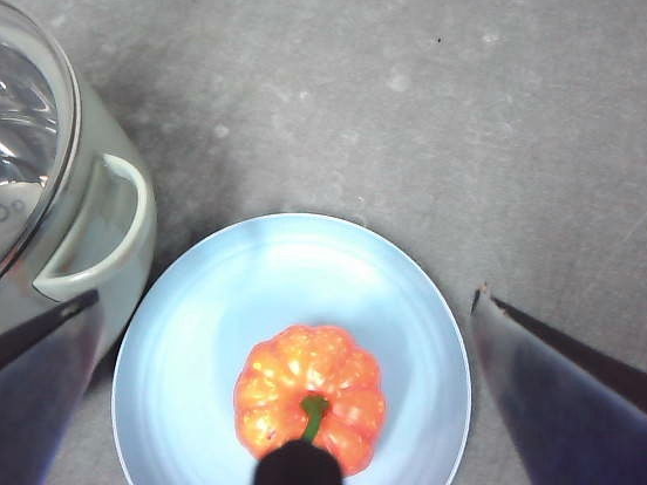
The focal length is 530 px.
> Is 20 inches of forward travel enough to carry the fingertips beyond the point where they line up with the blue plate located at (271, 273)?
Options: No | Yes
Yes
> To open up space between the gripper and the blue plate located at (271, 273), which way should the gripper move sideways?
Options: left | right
right
